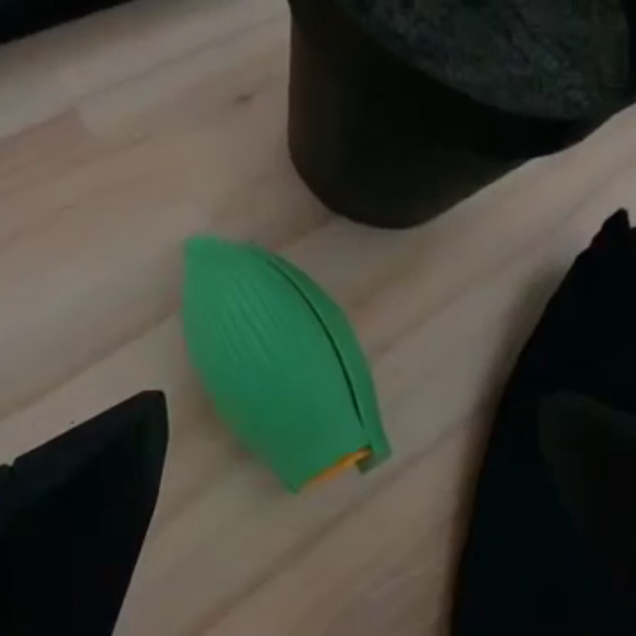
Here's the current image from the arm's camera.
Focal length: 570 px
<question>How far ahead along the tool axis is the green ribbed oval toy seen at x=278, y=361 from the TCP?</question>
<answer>5.6 centimeters</answer>
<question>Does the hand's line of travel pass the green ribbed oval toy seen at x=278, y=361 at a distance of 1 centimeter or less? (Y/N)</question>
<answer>N</answer>
